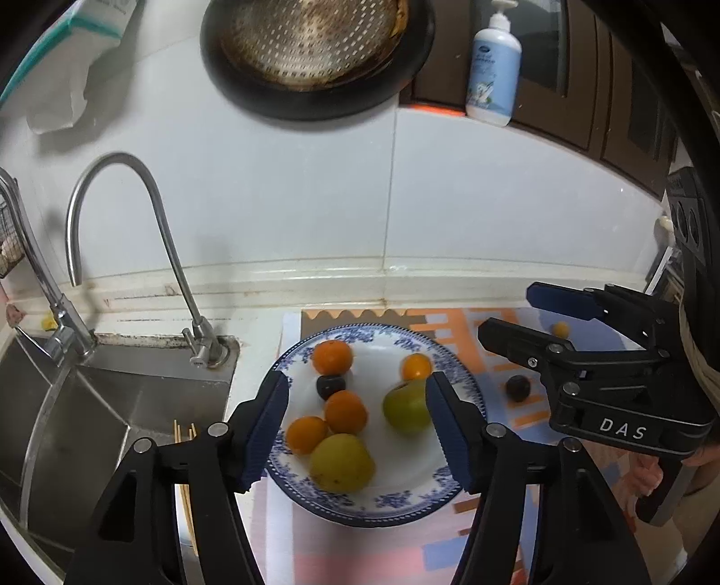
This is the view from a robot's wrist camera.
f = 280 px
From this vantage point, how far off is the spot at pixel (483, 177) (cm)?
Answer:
Estimated at 28.5 centimetres.
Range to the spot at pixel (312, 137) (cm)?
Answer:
That's 24.7 centimetres.
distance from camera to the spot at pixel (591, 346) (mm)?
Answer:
That's 314 millimetres.
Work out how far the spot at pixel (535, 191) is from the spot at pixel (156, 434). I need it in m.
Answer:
roughly 0.559 metres
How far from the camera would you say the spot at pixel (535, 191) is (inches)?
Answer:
The camera is 11.6 inches from the spot at pixel (535, 191).
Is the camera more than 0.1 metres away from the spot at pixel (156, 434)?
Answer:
Yep
